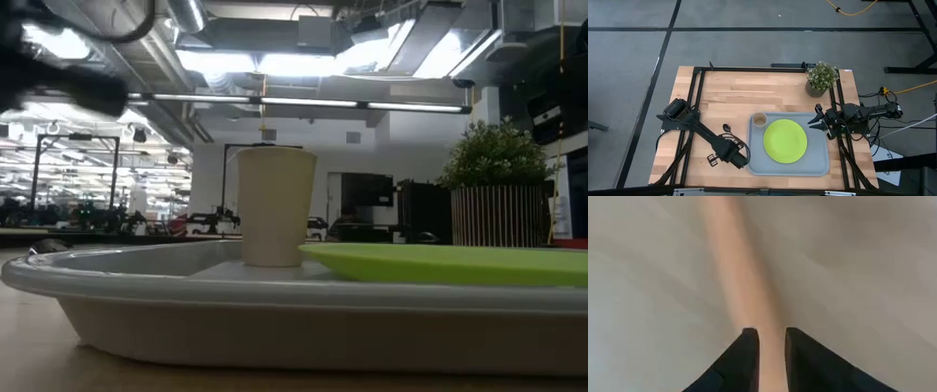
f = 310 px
| remaining stroke from fingertips to the fork near (733, 283) | 4.7 cm. |
| the fork near (733, 283) vertical displacement from gripper boresight, wrist camera | Up by 0.5 cm. |
| the fork near (733, 283) L-R distance from jaws | Left by 1.2 cm. |
